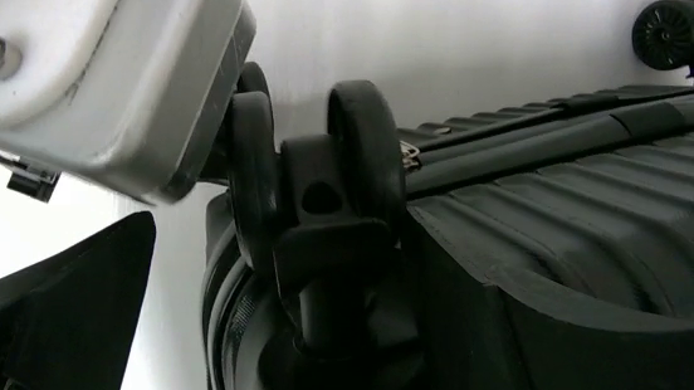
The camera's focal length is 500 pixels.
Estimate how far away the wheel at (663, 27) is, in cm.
36.2
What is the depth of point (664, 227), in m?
0.16
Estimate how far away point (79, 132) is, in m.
0.07
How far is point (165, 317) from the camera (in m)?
0.32
